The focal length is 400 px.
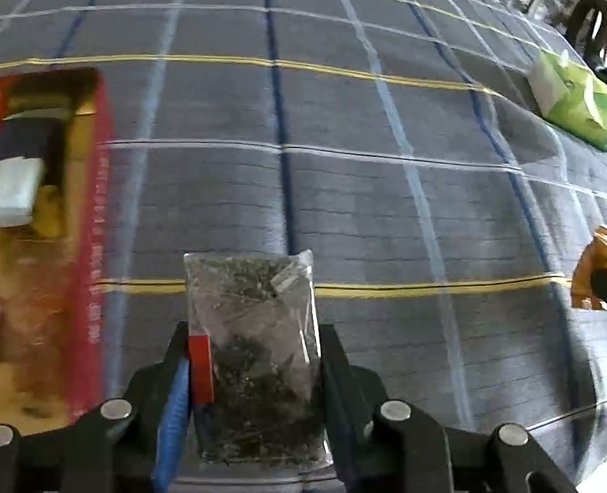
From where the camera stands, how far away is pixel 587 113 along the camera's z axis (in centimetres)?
38.1

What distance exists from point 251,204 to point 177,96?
0.393 feet

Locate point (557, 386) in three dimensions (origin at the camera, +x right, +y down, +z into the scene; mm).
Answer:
(190, 104, 238)

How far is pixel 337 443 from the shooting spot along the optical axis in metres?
0.082

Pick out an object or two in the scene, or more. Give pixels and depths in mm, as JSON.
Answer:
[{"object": "green tissue pack", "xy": [578, 97], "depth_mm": 377}]

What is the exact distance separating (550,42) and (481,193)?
1.801ft

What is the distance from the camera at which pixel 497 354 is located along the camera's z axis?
0.791ft

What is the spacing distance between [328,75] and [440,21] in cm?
27.2

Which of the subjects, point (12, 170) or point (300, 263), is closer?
point (300, 263)

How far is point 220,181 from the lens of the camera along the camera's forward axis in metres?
0.260

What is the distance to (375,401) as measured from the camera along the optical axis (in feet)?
0.272

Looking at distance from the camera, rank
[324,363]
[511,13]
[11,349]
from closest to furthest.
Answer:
[324,363], [11,349], [511,13]

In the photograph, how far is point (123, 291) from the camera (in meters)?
0.209

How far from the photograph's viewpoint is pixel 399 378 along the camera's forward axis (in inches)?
8.67

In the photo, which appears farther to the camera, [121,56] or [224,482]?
[121,56]

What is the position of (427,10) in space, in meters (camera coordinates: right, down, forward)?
(0.191, -0.338, 0.488)

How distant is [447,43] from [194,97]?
13.55 inches

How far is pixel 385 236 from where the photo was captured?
0.268m
